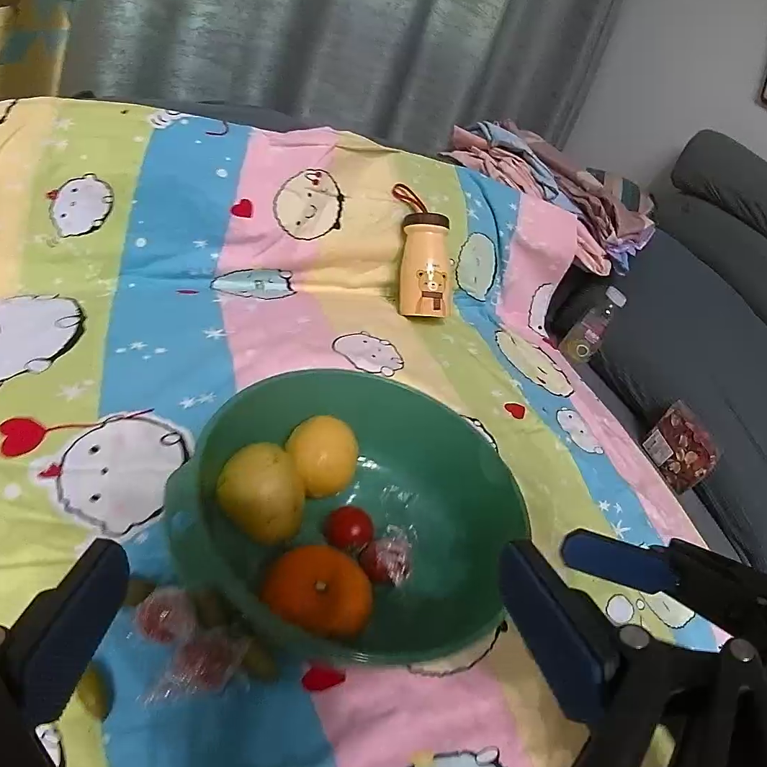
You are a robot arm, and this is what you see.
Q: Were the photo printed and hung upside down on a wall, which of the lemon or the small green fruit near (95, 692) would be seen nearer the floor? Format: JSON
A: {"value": "the lemon"}
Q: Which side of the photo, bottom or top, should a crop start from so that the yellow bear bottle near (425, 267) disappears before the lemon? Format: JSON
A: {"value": "top"}
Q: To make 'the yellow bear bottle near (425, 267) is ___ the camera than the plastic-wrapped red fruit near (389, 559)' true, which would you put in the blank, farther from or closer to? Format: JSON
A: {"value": "farther from"}
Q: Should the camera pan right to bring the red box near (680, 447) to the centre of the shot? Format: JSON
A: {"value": "yes"}
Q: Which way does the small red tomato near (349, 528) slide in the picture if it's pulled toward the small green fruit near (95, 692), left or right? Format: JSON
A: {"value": "left"}
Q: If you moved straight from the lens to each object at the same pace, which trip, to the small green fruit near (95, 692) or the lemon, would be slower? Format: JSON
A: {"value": "the lemon"}
